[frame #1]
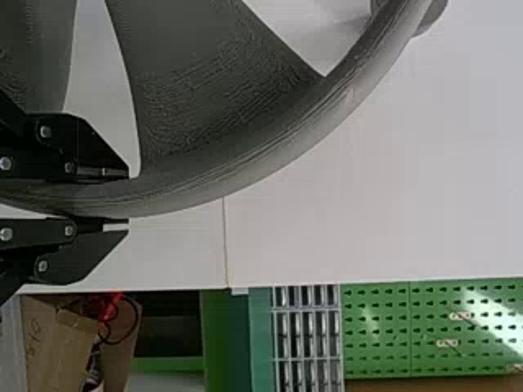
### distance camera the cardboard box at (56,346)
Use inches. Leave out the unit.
29.5

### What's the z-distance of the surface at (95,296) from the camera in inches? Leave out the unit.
33.0

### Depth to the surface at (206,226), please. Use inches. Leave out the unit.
16.5

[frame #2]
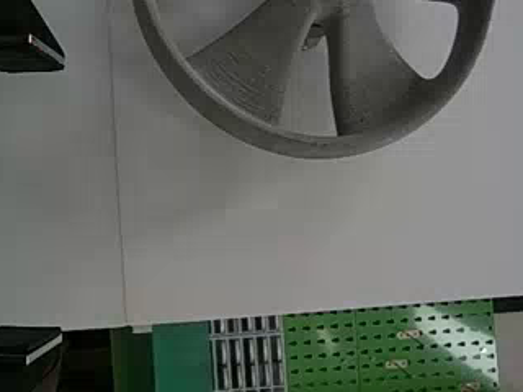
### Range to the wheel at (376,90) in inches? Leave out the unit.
11.8

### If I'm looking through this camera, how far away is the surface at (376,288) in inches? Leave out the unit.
14.7

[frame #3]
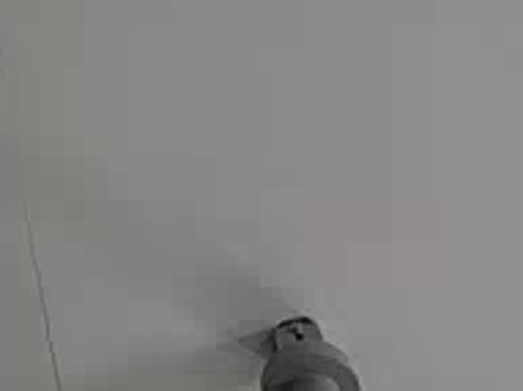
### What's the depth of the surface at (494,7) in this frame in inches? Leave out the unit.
17.1

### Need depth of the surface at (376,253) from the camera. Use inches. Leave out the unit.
18.5

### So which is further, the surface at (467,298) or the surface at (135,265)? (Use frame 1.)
surface at (467,298)

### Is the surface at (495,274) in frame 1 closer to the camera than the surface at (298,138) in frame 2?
No

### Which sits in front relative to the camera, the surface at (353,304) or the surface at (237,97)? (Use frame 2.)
surface at (237,97)

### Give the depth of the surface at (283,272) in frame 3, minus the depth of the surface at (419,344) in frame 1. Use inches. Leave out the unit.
-31.2

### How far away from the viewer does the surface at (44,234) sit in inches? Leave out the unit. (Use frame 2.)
13.6

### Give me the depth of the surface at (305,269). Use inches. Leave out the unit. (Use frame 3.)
18.4

